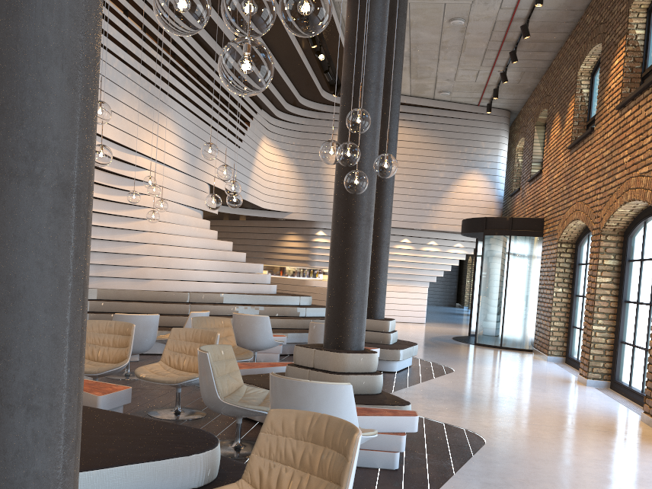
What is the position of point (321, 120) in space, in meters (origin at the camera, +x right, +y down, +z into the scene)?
(-0.11, -3.28, 18.29)

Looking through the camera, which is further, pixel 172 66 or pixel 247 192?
pixel 247 192

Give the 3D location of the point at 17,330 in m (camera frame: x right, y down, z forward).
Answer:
(-0.32, 0.09, 0.69)

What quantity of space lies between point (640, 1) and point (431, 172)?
31.4 ft

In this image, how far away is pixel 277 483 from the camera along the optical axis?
290cm

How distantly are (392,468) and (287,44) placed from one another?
10.5 m

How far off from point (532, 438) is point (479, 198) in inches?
521

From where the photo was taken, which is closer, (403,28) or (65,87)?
(65,87)

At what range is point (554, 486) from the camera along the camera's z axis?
4.59 m

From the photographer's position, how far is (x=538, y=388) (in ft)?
29.4

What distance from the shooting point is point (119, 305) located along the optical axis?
9894mm

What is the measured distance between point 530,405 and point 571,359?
463 centimetres

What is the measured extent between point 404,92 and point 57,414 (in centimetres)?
1778

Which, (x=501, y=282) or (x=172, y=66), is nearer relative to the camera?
(x=172, y=66)

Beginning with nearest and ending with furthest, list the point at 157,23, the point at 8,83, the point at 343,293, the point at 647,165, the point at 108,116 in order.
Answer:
the point at 8,83
the point at 108,116
the point at 343,293
the point at 647,165
the point at 157,23

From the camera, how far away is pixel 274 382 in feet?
13.0

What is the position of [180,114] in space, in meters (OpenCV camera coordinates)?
(-2.38, -2.10, 11.17)

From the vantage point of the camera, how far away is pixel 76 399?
79cm

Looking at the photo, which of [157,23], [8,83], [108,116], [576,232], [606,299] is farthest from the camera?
[576,232]

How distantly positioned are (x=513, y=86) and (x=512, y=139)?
3525 millimetres

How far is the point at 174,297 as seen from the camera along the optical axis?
34.2 feet

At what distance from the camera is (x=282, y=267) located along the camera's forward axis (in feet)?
65.5

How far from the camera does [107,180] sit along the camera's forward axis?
9169 millimetres
